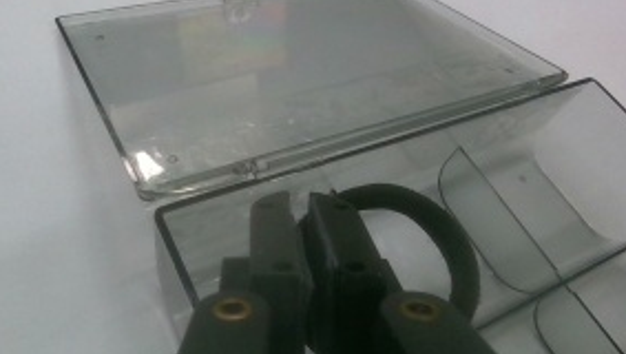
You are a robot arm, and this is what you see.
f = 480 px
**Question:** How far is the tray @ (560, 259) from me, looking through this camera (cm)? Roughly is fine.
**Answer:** Approximately 21 cm.

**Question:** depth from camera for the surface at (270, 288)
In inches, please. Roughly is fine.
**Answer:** That's 3 in.

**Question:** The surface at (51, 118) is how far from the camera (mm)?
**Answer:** It's 174 mm away.

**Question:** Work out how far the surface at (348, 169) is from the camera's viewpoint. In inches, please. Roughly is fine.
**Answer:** The surface at (348, 169) sits about 6 in away.

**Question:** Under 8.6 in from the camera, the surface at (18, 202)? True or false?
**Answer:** true

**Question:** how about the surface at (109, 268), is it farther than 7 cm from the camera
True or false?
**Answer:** true

